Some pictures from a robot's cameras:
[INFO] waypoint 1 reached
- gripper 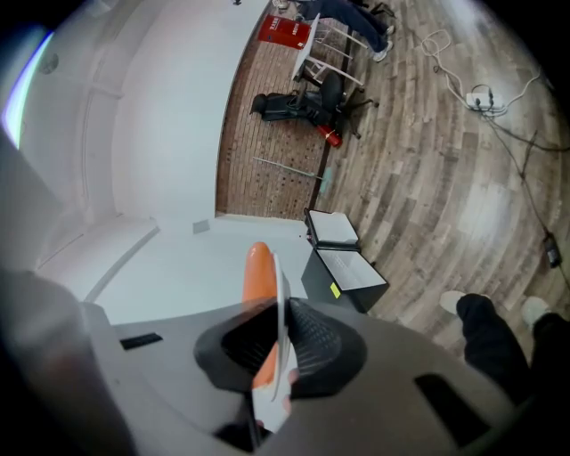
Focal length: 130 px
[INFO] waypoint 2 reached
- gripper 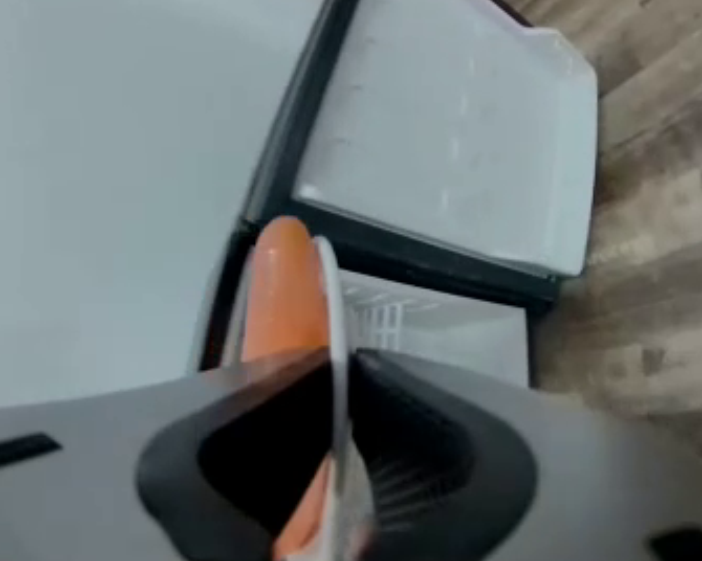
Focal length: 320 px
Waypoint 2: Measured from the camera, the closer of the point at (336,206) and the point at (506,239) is the point at (336,206).
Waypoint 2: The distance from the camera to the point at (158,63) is 0.62m.
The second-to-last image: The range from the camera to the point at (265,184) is 1.75m.
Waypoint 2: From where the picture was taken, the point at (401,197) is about 0.29m away.
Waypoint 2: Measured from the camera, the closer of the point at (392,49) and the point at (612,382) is the point at (392,49).
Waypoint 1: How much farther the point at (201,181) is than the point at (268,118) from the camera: 0.21m.
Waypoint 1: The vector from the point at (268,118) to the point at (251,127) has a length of 0.33m.
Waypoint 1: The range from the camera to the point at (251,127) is 1.40m.
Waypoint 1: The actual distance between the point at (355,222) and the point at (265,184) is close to 1.21m.
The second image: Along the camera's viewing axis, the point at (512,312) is 0.48m out.
